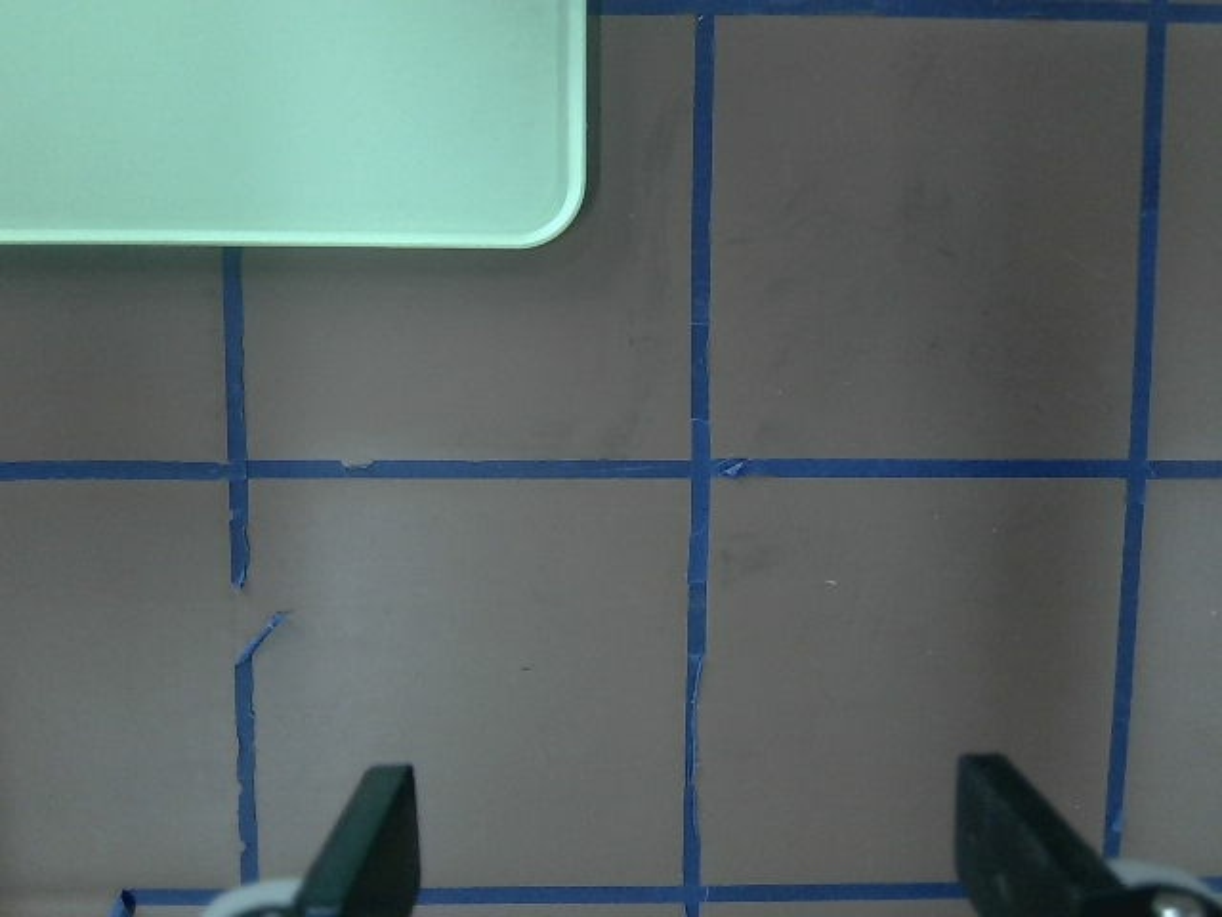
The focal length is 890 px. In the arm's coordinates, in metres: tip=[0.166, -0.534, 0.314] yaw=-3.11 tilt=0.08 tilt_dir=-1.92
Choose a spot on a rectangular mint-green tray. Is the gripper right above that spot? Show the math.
Rectangular mint-green tray: pixel (188, 123)
Where the gripper would land: (625, 556)
Error right in the image ≈ -0.213 m
Error up in the image ≈ 0.225 m
Image right, in the arm's axes = (cos(yaw), sin(yaw)) = (cos(-3.11), sin(-3.11)) = (-1.000, -0.032)
Image up, in the arm's axes = (-sin(yaw), cos(yaw)) = (0.032, -1.000)
Move = error right × image right + error up × image up = -0.213 × (-1.000, -0.032) + 0.225 × (0.032, -1.000) = (0.220, -0.218) m
Target = tip + move = (0.166, -0.534) + (0.220, -0.218) = (0.386, -0.752) m
Distance to move = √(0.220² + (-0.218)²) = 0.310 m
Lined up (within 0.02 m)? 0.310 ≥ 0.02, so no
